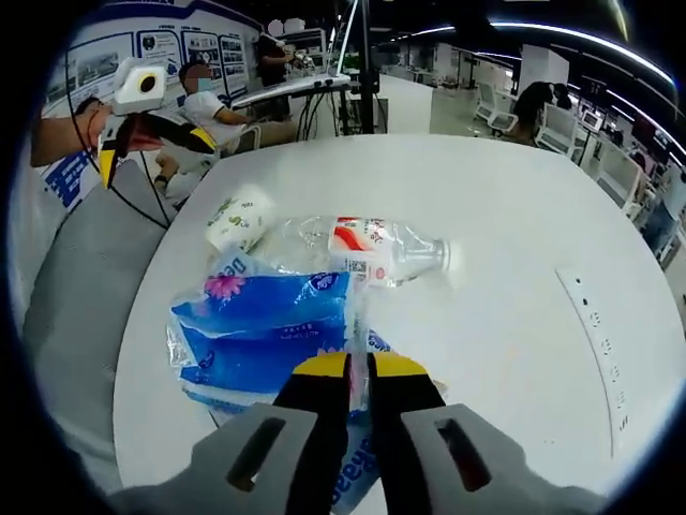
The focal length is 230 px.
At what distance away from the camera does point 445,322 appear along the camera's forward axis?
182 millimetres

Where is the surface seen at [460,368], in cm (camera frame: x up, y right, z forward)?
(-9.7, 8.6, 15.2)

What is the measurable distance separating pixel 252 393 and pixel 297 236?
13.2 cm

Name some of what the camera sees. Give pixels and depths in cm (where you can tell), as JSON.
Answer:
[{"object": "clear plastic bottle", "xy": [370, 249]}, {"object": "crinkly blue plastic tissue pack", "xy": [263, 333], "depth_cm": 12.0}]

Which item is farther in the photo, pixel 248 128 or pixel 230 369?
pixel 248 128

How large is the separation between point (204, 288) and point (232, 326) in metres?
0.07

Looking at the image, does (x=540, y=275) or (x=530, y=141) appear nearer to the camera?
(x=540, y=275)

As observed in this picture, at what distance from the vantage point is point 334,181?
0.35 metres

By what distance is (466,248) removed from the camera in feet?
0.79

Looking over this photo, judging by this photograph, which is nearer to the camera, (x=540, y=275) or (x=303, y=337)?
(x=303, y=337)

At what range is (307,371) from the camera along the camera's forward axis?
89 millimetres

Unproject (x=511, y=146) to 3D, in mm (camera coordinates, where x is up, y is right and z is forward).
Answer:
(310, 473, 509)

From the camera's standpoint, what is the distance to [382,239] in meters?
0.18

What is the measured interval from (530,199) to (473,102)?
199.99 inches

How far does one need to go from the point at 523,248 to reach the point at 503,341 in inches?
5.55

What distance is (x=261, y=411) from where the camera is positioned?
5.2 centimetres

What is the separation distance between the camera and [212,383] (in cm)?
11.0

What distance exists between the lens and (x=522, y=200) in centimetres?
31.0
